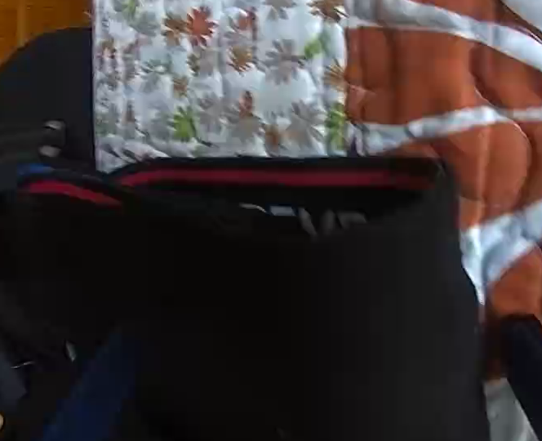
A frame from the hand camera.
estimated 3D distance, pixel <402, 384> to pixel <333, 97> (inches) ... 2.7
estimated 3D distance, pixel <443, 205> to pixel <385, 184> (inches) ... 0.9
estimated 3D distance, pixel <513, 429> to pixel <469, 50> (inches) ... 3.4
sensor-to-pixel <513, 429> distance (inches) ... 3.9
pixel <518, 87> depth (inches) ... 3.3
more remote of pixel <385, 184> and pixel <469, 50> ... pixel <385, 184>
